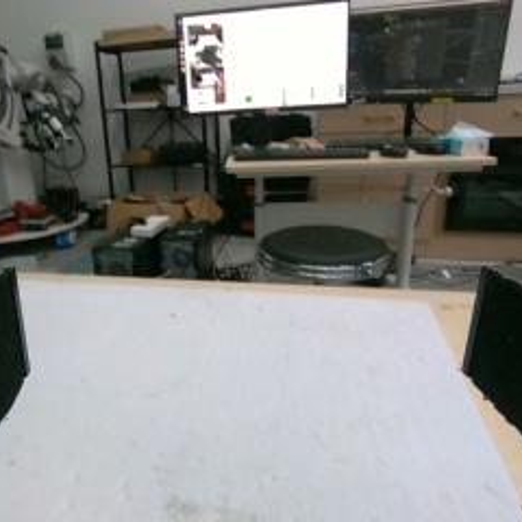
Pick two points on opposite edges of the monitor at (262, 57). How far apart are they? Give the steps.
Real size: about 60.4 cm
Endpoints: (179, 63), (346, 52)
Apparent size = sqrt((346 - 179)^2 + (63 - 52)^2) = 167 px
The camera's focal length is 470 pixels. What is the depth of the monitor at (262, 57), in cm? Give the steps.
Distance from the camera = focal length * real size / apparent size = 470 * 60.4 / 167 = 170.0 cm
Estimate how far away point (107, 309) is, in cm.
47.4
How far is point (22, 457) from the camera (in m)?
0.275
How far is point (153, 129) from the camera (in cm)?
352.6
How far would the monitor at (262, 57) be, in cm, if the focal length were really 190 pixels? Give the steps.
Distance from the camera = focal length * real size / apparent size = 190 * 60.4 / 167 = 68.7 cm
